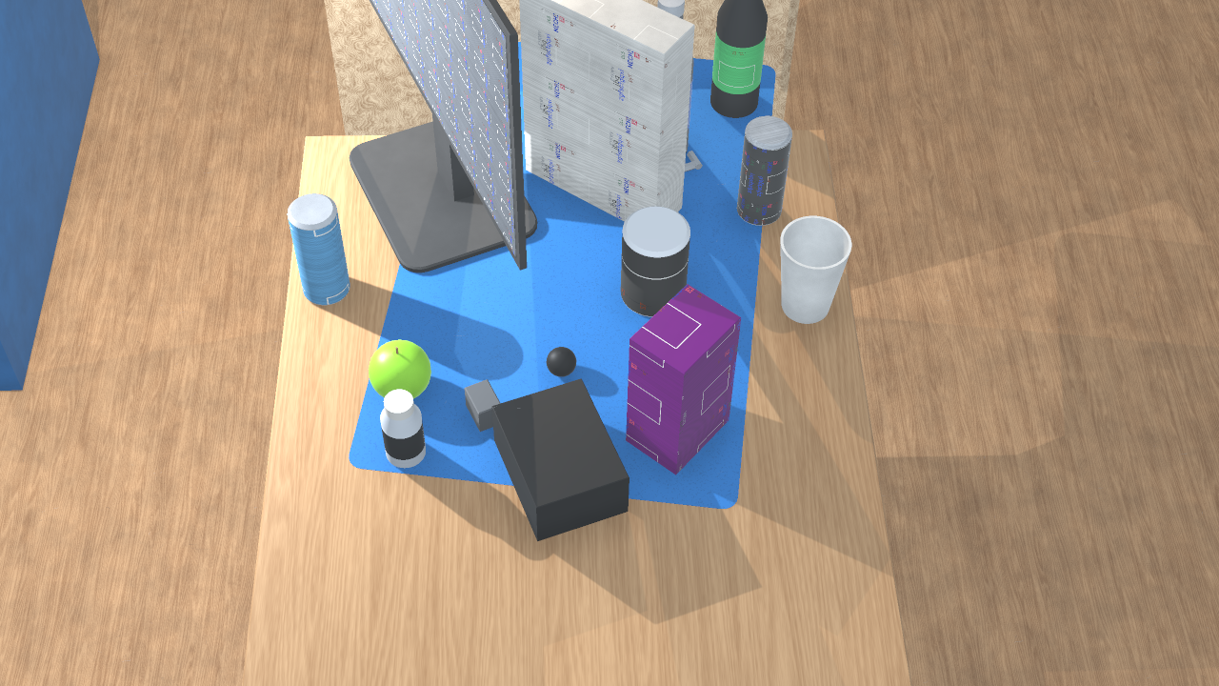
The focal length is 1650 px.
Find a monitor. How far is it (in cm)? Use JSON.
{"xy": [468, 129], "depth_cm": 171.8}
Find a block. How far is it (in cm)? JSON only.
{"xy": [481, 403], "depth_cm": 173.3}
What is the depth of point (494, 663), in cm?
158.5
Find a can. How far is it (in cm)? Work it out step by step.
Location: (764, 170)
Opposite edges: (740, 168), (786, 173)
Size in pixels = sqrt((786 - 740)**2 + (173 - 168)**2) = 46 px
Physical size ~ 5.2 cm
Distance from the camera = focal length * physical size / size in pixels = 1650 * 5.2 / 46 = 186.5 cm
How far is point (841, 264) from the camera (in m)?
1.766
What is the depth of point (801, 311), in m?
1.829
